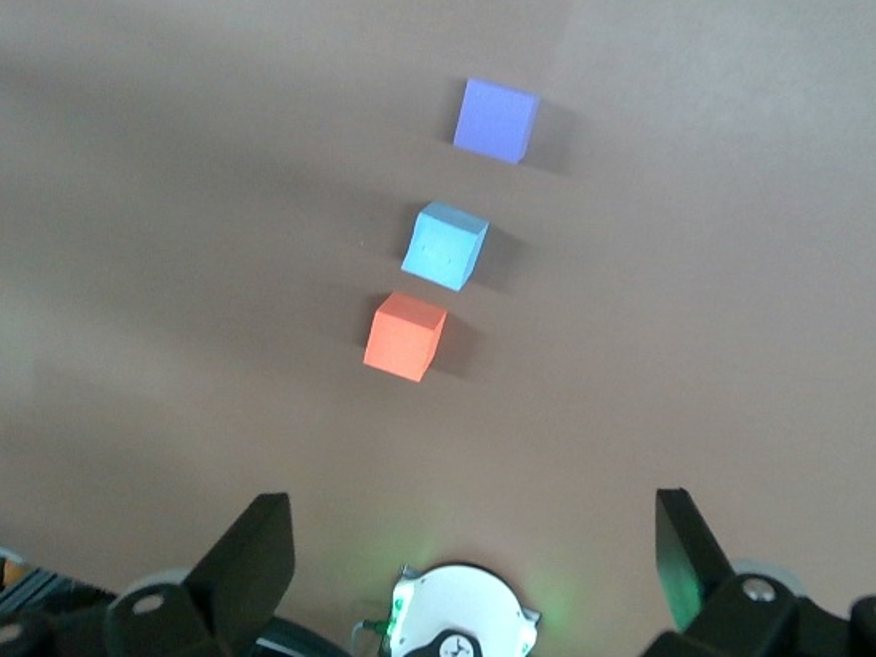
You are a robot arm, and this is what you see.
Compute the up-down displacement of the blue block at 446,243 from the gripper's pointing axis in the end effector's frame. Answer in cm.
Up by 4.1 centimetres
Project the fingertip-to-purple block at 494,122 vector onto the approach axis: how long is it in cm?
40.3 centimetres
